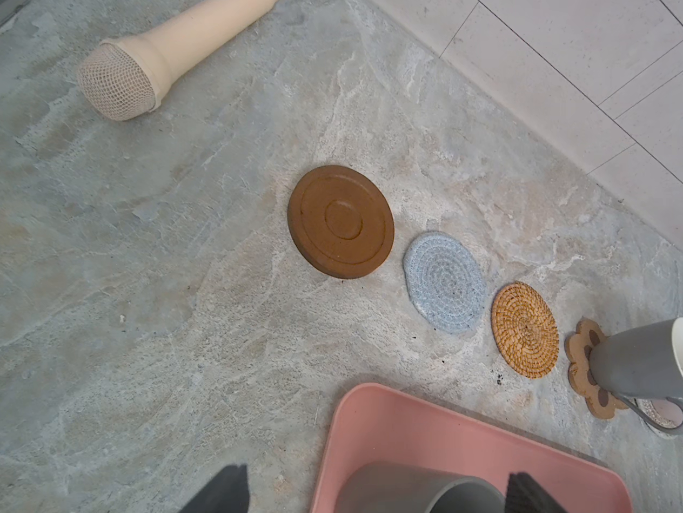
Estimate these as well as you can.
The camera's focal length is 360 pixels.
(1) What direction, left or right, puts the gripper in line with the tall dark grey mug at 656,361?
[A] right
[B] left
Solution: [A] right
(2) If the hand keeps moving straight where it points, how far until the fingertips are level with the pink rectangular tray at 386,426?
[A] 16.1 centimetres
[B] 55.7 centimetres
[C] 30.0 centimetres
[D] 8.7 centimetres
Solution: [A] 16.1 centimetres
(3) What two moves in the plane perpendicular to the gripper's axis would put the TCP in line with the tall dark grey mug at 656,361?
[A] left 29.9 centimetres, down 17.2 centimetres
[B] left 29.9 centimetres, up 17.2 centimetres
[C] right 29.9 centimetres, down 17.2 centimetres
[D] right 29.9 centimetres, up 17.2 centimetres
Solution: [C] right 29.9 centimetres, down 17.2 centimetres
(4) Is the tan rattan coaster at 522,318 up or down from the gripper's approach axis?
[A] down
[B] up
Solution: [A] down
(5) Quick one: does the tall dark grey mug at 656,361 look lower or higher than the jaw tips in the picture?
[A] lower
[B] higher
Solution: [B] higher
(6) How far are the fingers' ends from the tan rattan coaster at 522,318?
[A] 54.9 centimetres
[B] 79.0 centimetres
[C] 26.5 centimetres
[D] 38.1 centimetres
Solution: [D] 38.1 centimetres
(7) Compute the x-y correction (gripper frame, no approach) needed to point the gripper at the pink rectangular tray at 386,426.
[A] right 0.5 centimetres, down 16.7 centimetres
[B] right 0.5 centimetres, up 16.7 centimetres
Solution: [A] right 0.5 centimetres, down 16.7 centimetres
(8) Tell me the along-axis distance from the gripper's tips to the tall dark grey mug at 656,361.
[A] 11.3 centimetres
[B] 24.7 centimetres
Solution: [B] 24.7 centimetres
